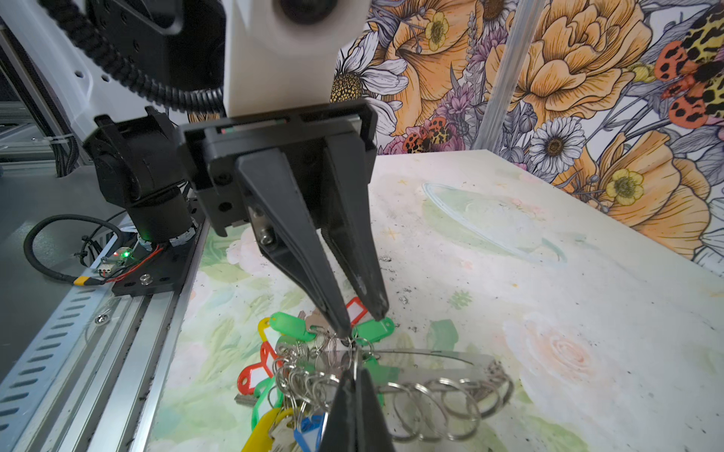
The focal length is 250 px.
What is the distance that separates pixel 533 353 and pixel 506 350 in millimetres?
27

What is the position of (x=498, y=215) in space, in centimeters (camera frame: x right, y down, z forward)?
(26.2, -4.1, 46.1)

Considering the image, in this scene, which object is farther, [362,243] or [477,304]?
[477,304]

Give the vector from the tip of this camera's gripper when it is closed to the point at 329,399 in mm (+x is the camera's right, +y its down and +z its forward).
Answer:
(-15, 43, 64)

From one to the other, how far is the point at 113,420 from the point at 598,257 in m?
0.60

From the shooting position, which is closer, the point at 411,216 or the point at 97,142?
the point at 97,142

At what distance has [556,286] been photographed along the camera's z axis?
1.086 ft

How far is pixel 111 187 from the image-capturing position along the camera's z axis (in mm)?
272

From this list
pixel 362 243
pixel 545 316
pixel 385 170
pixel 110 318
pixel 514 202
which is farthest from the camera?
pixel 385 170

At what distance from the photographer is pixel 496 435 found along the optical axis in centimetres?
20.2

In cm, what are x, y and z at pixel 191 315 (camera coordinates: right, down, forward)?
(-17.6, 7.6, 27.4)

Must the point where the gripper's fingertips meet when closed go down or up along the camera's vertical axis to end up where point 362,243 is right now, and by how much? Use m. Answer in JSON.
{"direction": "up", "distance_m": 0.048}

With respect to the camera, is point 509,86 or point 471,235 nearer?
point 471,235

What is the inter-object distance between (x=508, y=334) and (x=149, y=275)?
40.7 cm

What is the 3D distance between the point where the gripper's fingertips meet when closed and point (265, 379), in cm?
15.3

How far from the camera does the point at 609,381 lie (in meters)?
0.24

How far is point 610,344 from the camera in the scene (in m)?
0.27

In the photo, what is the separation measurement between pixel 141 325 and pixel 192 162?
241mm

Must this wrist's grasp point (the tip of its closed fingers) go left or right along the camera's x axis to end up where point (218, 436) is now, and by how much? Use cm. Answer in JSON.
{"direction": "left", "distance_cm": 10.3}

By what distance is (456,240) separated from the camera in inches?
15.62

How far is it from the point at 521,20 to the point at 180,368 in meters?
0.91

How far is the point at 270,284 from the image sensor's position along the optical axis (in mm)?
311

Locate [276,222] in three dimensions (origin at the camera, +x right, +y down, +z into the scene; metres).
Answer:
(-0.033, -0.007, 0.107)

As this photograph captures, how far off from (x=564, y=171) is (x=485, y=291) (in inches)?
18.47

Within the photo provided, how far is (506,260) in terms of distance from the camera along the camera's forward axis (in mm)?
367

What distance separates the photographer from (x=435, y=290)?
31.6cm

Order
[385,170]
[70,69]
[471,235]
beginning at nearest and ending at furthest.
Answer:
[70,69] → [471,235] → [385,170]
